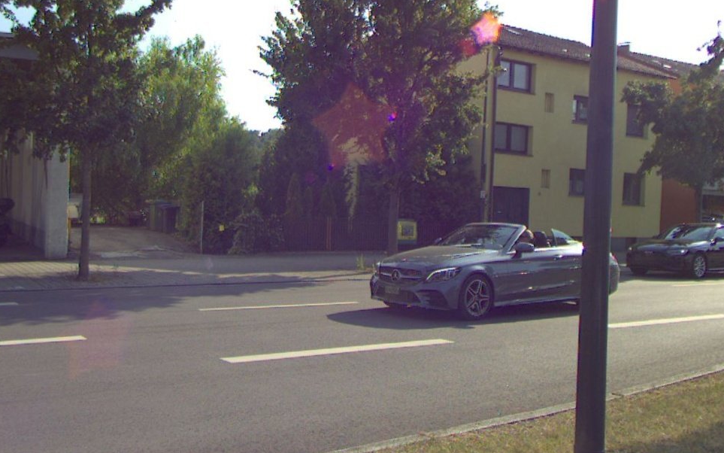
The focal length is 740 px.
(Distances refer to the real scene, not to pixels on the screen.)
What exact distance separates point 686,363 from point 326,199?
1647 cm

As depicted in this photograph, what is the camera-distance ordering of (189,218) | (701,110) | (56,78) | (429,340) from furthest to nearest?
1. (701,110)
2. (189,218)
3. (56,78)
4. (429,340)

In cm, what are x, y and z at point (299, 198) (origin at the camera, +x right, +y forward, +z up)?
(-200, 2322, 85)

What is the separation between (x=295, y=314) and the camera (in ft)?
33.8

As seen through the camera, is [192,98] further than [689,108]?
Yes

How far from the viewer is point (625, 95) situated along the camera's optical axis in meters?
26.5

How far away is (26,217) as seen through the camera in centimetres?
2074

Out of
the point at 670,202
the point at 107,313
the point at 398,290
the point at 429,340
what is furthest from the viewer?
the point at 670,202

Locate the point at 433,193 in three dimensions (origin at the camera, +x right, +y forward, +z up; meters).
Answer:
(2.39, 26.23, 1.09)

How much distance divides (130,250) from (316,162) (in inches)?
428

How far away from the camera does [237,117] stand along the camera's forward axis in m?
26.5

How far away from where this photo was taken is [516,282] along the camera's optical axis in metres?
11.7

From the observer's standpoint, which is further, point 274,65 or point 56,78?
point 274,65

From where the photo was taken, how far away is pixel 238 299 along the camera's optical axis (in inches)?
467

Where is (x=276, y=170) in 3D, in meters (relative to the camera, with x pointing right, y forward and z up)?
(-3.22, 27.30, 2.00)

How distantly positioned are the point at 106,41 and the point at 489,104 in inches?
629

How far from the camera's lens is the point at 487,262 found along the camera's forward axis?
11295 mm

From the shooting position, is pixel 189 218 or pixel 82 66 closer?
pixel 82 66

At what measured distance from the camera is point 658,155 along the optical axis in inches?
1063

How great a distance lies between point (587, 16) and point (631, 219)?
3081 cm

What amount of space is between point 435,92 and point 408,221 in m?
6.26

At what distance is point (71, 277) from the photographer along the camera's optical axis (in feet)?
45.1

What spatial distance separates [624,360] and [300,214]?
15.6 metres
